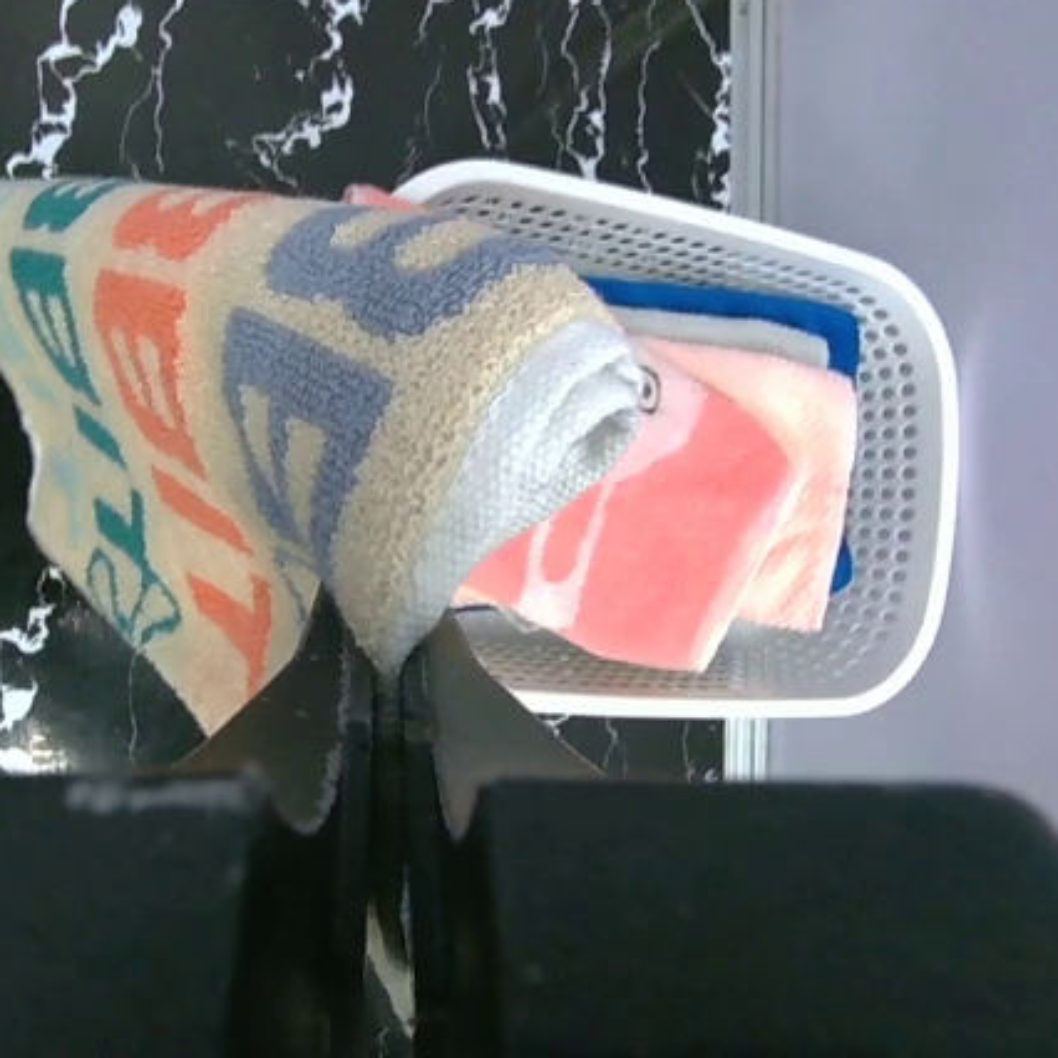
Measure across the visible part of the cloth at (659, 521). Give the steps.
Physical size ≈ 13.0 cm
Edges: (573, 642), (741, 408)
Apparent size = √((741 - 573)² + (642 - 408)²) = 288 px
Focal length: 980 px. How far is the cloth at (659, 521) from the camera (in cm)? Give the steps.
Distance = focal length · physical size / apparent size = 980 · 13.0 / 288 = 44.2 cm
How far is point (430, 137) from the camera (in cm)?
51.3
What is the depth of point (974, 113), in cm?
52.1
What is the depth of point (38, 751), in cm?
43.8
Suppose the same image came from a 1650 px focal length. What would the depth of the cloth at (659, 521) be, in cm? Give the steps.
Distance = focal length · physical size / apparent size = 1650 · 13.0 / 288 = 74.5 cm
